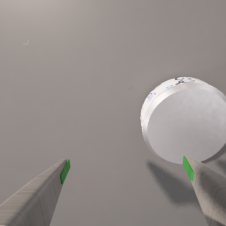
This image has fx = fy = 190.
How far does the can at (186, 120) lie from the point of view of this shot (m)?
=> 0.163 meters.
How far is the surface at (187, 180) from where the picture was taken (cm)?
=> 23.0 centimeters.
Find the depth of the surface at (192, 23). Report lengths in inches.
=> 6.5 inches.
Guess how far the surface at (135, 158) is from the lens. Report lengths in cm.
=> 22.4 centimeters.
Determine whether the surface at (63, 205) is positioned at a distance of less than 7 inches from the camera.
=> Nope.
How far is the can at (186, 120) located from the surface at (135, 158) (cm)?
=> 8.7 centimeters.
